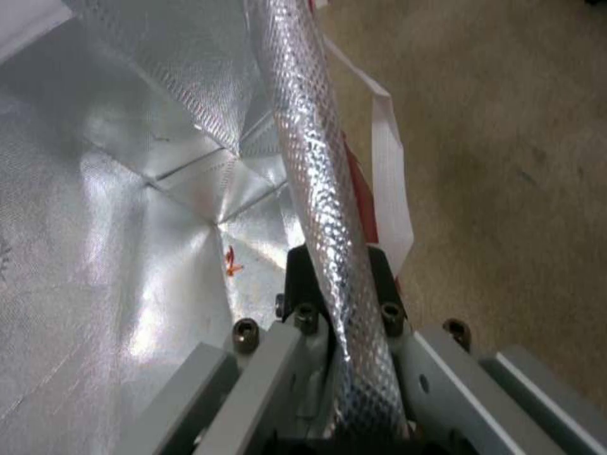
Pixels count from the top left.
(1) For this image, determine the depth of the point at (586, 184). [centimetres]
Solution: 59.2
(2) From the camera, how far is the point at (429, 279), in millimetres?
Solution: 584
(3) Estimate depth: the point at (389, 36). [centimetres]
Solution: 88.9
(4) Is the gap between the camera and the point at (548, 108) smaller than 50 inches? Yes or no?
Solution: yes
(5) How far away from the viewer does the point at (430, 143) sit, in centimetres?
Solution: 71.0
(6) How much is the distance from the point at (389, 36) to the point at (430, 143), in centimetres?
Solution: 33.1
